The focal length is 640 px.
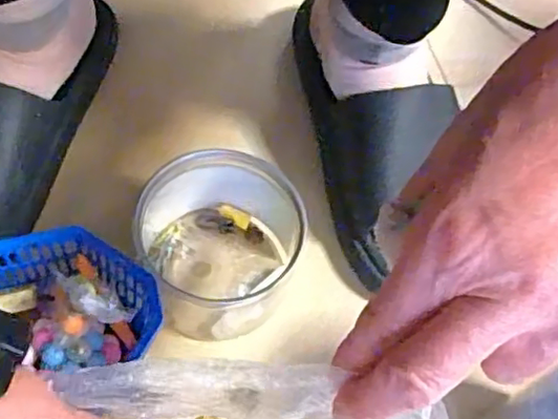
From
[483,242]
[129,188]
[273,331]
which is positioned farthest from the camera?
[129,188]

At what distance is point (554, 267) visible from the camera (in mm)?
179

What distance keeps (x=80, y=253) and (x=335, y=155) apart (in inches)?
7.85

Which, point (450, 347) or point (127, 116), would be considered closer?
point (450, 347)

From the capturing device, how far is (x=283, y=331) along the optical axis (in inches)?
16.92

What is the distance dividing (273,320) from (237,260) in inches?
1.95

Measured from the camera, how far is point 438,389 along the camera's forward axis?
7.82 inches

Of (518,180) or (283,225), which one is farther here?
(283,225)

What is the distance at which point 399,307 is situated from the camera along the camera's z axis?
20.4 cm

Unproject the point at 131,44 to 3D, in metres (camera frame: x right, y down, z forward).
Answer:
(-0.123, -0.137, 0.531)

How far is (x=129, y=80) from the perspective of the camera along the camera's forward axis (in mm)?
520

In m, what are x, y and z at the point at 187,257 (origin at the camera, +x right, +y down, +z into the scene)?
(-0.065, 0.034, 0.444)

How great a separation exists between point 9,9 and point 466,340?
324 millimetres

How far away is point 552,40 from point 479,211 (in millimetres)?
56

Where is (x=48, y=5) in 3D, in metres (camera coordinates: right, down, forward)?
(-0.144, -0.127, 0.395)

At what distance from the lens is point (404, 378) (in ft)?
0.66

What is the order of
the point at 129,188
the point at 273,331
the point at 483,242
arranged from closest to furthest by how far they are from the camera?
the point at 483,242 → the point at 273,331 → the point at 129,188

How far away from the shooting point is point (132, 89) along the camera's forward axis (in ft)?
1.70

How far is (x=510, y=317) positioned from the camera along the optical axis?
0.607ft

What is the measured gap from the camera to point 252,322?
432 millimetres

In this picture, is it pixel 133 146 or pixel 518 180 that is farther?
pixel 133 146

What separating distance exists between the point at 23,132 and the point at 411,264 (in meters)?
0.32

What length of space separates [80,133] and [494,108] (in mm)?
362
